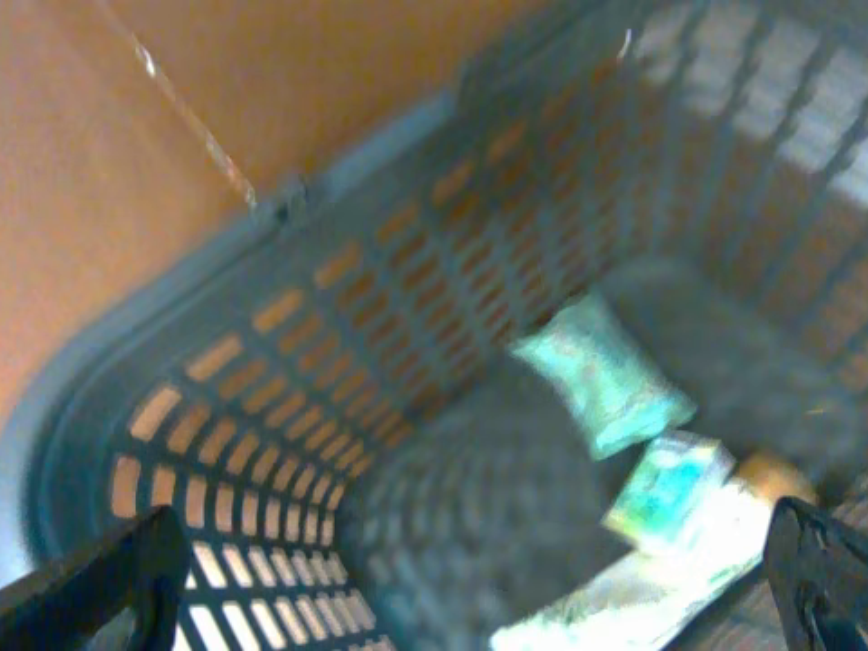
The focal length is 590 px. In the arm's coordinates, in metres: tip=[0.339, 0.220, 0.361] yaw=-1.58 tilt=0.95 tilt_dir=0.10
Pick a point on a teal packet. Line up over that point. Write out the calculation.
Teal packet: at (626, 404)
Where the gripper would land: (550, 606)
Gap right in the picture ≈ 0.057 m
Gap up in the picture ≈ 0.127 m
Picture right, in the arm's axes = (cos(yaw), sin(yaw)) = (cos(-1.58), sin(-1.58)) = (-0.009, -1.000)
Picture up, in the arm's axes = (-sin(yaw), cos(yaw)) = (1.000, -0.009)
Move = gap right × picture right + gap up × picture up = 0.057 × (-0.009, -1.000) + 0.127 × (1.000, -0.009) = (0.126, -0.058) m
Goal = tip + move = (0.339, 0.220) + (0.126, -0.058) = (0.465, 0.162) m
Distance to move = √(0.126² + (-0.058)²) = 0.139 m
Lined up before moving (within 0.02 m)? 0.139 ≥ 0.02, so no
